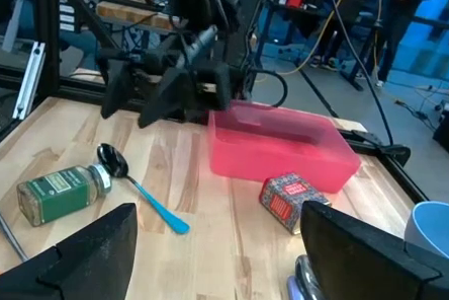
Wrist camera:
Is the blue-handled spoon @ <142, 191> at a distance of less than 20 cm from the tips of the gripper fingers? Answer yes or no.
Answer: no
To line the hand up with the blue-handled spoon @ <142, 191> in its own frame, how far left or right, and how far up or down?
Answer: You'd move 8.8 cm left and 14.7 cm down.
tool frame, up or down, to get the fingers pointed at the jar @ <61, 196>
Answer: Move the gripper down.
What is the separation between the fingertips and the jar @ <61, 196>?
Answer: 32.7 cm away.
